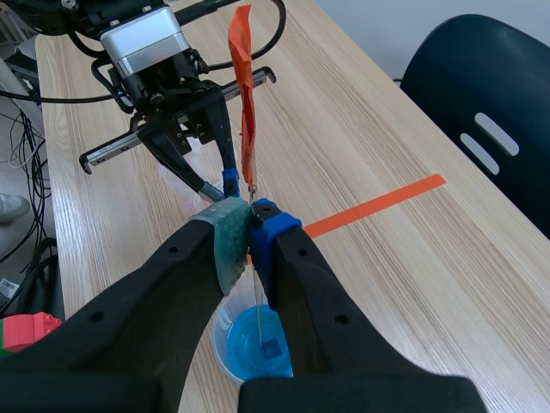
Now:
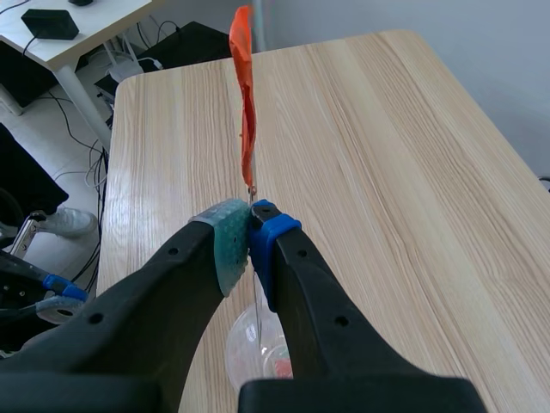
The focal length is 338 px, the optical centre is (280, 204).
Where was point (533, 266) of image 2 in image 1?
[377, 119]
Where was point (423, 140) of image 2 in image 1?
[300, 54]
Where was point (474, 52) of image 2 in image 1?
out of view
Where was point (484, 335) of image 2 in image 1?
[346, 161]
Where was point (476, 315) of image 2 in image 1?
[341, 151]
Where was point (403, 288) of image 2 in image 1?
[290, 144]
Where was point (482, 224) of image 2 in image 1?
[343, 100]
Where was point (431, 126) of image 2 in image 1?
[306, 44]
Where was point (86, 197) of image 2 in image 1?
[12, 184]
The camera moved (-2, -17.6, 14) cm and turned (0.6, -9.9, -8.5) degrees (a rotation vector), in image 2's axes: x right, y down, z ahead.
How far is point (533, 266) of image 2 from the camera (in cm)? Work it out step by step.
Same point in image 1: (377, 119)
Lens distortion: small
Corrected for the turn = (377, 119) rotated by (-0.6, 9.9, 8.5) degrees = (456, 138)
Disparity in y = 138 − 266 = -128 px
Pixels from centre = 138 − 204 = -66 px
Depth = (focal length × move down − pixels from centre × move ahead) ÷ disparity = (338 × (-17.6) − (-66) × 14) ÷ (-128) = (-5948.8 − (-924)) ÷ (-128) = -5024.8 ÷ (-128) = 39.3 cm
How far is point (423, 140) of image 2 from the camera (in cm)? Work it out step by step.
Same point in image 1: (300, 54)
Lens distortion: small
Corrected for the turn = (300, 54) rotated by (-0.6, 9.9, 8.5) degrees = (382, 63)
Disparity in y = 63 − 140 = -77 px
Pixels from centre = 63 − 204 = -141 px
Depth = (focal length × move down − pixels from centre × move ahead) ÷ disparity = (338 × (-17.6) − (-141) × 14) ÷ (-77) = (-5948.8 − (-1974)) ÷ (-77) = -3974.8 ÷ (-77) = 51.6 cm
